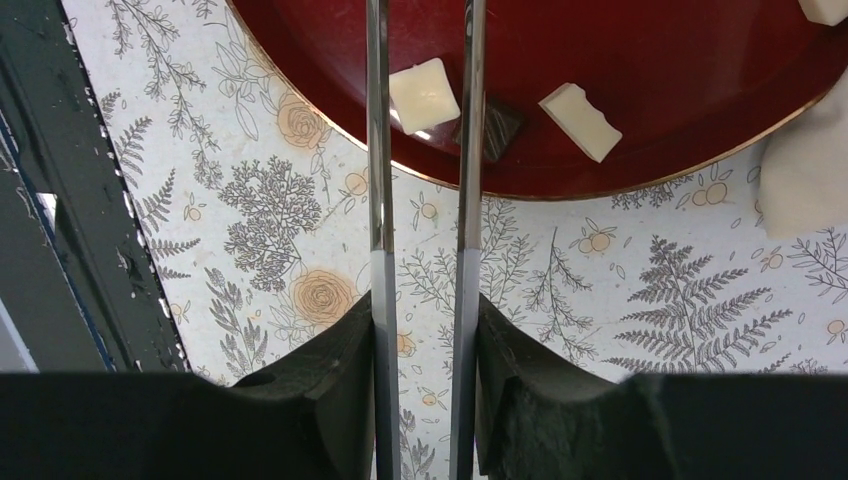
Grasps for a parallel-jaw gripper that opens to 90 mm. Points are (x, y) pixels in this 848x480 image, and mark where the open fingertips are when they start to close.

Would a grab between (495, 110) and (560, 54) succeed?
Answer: No

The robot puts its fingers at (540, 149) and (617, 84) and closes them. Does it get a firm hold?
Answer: Yes

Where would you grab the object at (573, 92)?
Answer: [[548, 147], [613, 88]]

